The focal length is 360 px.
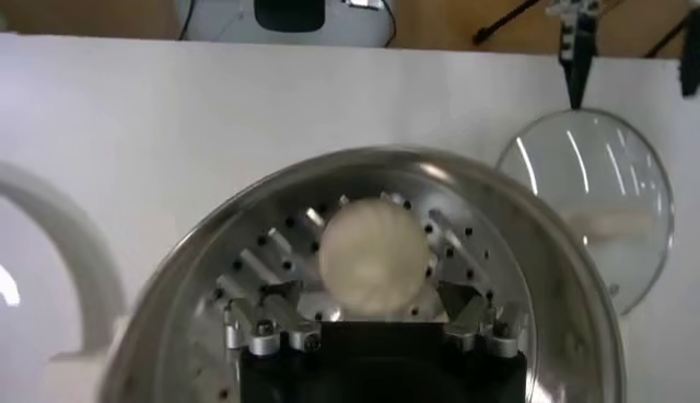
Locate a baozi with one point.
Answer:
(374,256)

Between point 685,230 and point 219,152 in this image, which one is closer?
point 219,152

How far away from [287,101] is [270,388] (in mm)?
325

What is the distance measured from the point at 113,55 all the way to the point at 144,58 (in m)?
0.029

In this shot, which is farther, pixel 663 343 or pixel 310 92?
pixel 663 343

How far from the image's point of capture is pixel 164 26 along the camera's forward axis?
3.370 feet

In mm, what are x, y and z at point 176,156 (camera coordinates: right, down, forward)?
(-184, -49, 369)

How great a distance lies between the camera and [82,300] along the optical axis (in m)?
0.346

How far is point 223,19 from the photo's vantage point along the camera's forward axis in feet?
2.852

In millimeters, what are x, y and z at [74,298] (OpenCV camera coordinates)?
(-268, 91, 341)

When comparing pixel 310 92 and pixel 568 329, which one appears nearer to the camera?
pixel 568 329

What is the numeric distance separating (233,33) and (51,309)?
0.746m

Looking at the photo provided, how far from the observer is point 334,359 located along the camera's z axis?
13.9cm

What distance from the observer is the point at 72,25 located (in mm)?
987

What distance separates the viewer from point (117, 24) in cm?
100.9

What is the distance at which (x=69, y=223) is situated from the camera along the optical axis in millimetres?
351

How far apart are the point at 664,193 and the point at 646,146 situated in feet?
0.228

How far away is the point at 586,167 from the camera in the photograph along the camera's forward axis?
0.472 metres
